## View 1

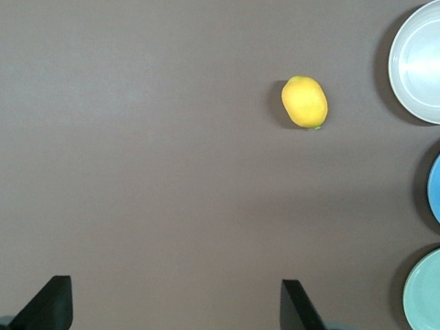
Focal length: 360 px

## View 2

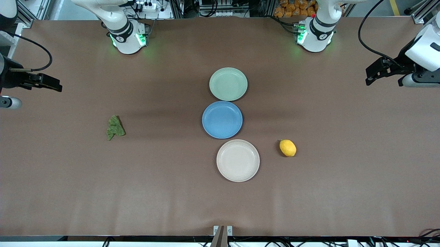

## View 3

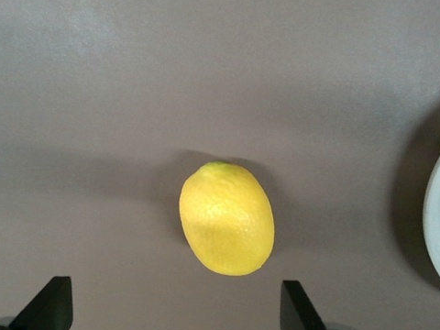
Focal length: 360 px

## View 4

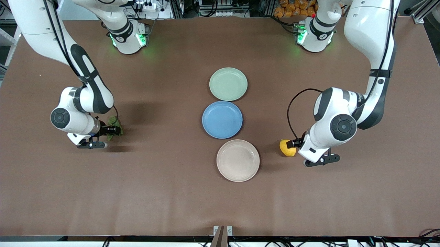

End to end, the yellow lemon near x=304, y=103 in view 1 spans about 4 in.
